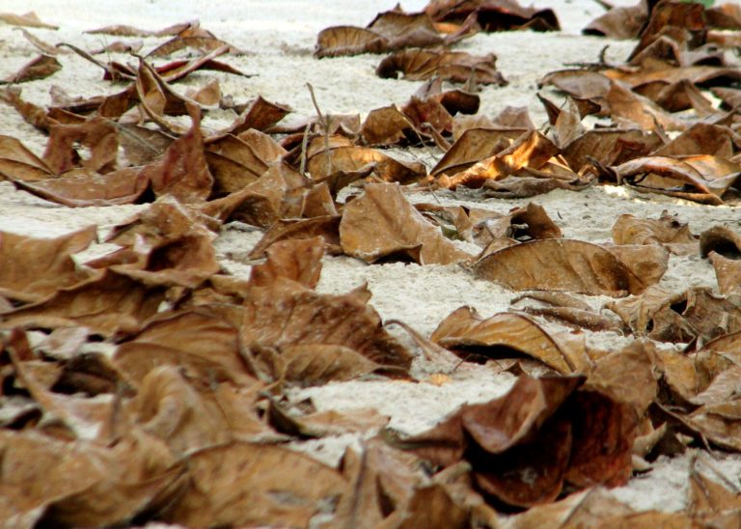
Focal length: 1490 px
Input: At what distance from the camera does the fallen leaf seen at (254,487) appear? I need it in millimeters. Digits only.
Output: 654
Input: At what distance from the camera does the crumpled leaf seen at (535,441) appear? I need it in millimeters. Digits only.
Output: 710
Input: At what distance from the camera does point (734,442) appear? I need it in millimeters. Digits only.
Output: 796
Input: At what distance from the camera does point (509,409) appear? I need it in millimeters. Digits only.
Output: 710
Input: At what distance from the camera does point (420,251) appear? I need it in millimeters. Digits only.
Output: 1053
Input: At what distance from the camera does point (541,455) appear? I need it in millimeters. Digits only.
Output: 710
